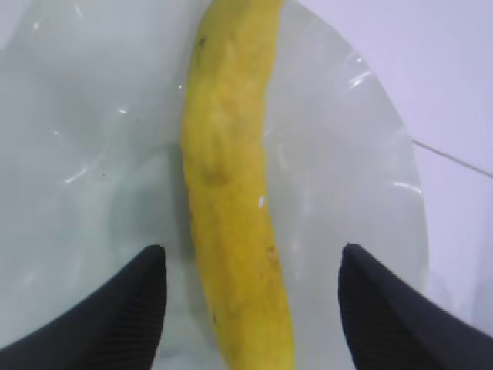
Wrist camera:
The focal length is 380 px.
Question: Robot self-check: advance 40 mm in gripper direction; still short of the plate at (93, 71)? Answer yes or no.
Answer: Yes.

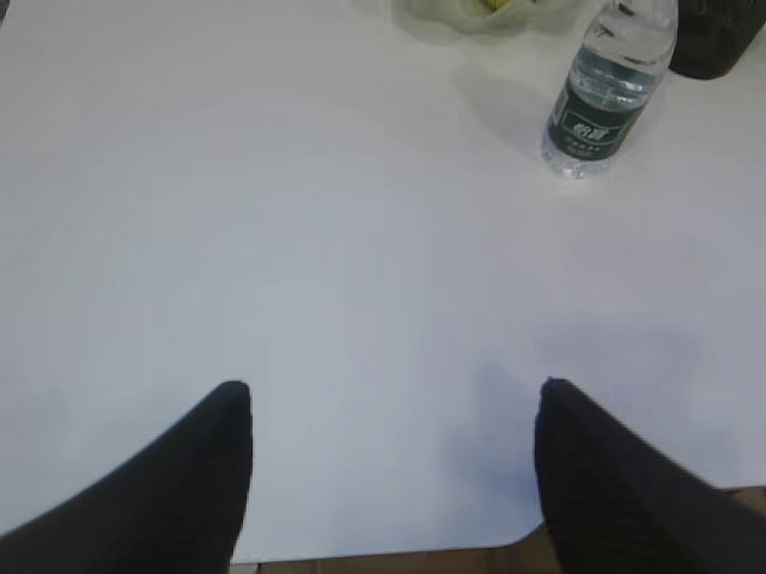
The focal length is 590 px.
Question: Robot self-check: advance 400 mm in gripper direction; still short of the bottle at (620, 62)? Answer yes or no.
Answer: No.

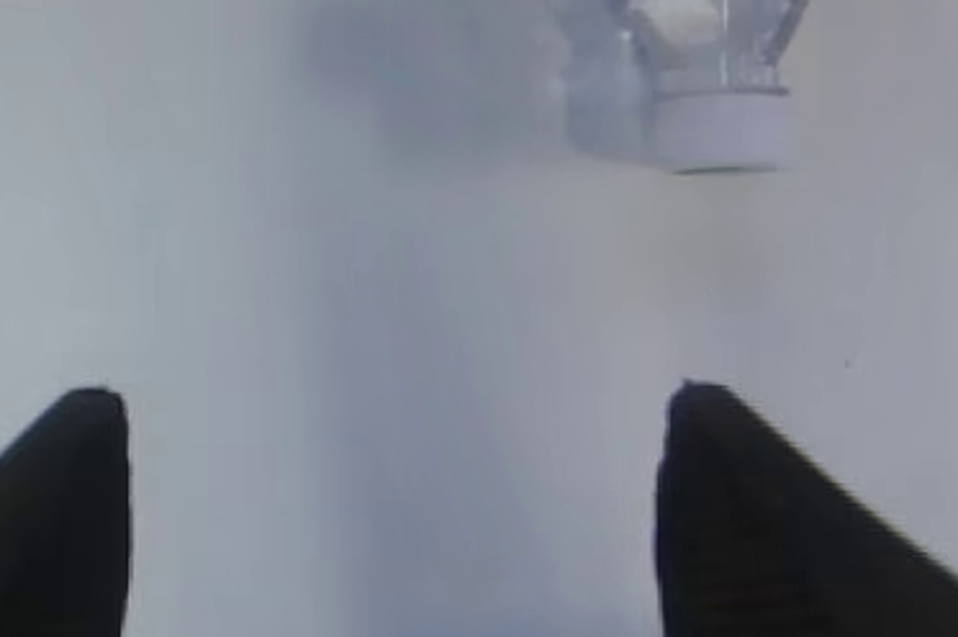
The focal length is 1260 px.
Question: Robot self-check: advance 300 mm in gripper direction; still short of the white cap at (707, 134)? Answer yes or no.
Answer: No.

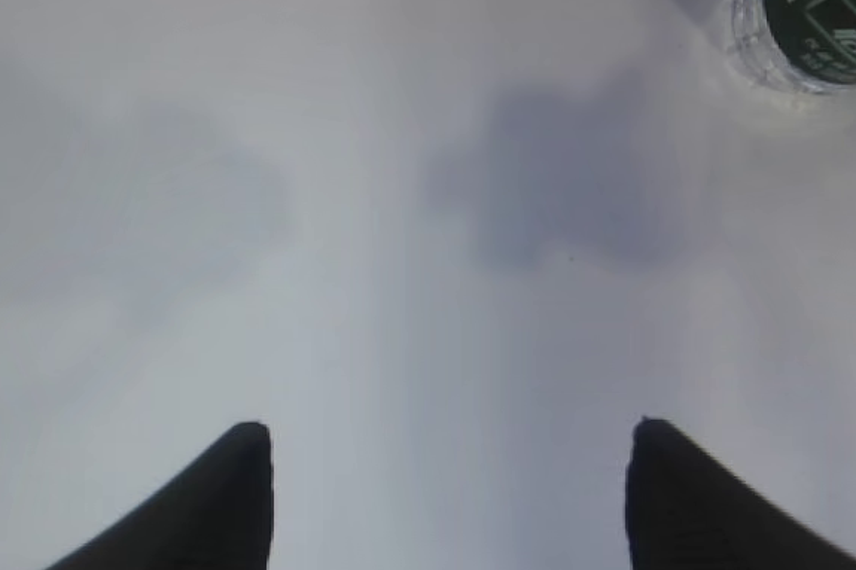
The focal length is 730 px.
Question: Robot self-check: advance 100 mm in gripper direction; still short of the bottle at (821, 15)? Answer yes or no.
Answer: Yes.

